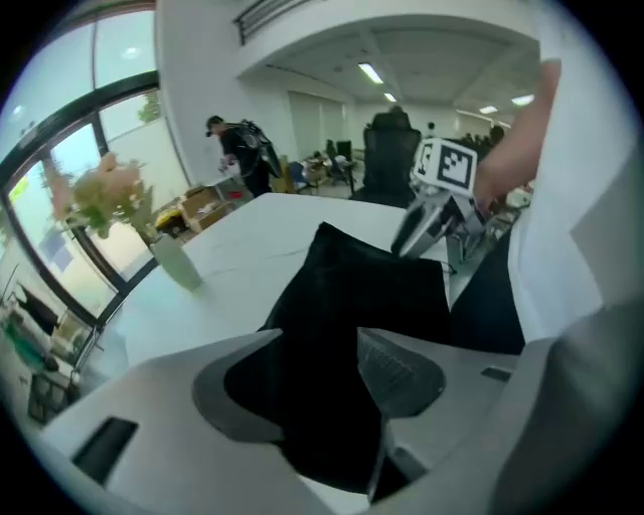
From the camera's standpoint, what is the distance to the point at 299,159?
10.924 feet

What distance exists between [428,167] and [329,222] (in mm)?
258

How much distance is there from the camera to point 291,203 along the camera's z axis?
516mm

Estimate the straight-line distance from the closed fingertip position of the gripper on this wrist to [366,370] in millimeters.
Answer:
42

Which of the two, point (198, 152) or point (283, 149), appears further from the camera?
point (283, 149)

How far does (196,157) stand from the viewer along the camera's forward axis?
160.7cm

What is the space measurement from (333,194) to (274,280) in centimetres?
316.9

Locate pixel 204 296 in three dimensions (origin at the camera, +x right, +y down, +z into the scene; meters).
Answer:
(-0.228, 0.078, 0.252)

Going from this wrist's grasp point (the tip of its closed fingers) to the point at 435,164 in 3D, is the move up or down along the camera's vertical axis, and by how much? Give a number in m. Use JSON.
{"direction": "up", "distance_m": 0.172}

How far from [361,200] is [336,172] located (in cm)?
274.8

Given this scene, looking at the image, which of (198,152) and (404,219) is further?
(198,152)

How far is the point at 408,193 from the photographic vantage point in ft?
3.985

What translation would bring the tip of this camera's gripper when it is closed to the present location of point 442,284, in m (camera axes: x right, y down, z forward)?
(0.191, -0.008, 0.099)

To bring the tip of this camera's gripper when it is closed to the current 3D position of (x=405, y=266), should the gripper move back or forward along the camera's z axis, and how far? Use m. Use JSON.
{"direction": "forward", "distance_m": 0.132}

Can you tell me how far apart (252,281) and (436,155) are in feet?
1.155

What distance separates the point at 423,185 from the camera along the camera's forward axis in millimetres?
198

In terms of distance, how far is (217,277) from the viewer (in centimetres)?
28.7

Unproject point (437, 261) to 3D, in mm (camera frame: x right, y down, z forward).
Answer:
(217, 8, 244)

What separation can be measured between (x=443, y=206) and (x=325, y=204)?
1.169ft

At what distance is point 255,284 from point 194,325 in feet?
0.440

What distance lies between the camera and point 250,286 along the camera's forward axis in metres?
0.262

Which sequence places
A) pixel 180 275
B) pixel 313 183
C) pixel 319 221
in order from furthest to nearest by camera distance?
pixel 313 183 > pixel 319 221 > pixel 180 275

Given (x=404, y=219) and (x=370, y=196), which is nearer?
(x=404, y=219)

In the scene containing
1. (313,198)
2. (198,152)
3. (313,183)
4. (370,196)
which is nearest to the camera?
(313,198)

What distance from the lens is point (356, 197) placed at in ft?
4.236

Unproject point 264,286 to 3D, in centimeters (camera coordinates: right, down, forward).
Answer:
(-10.1, 5.3, 25.8)

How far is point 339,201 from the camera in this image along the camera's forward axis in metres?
0.480
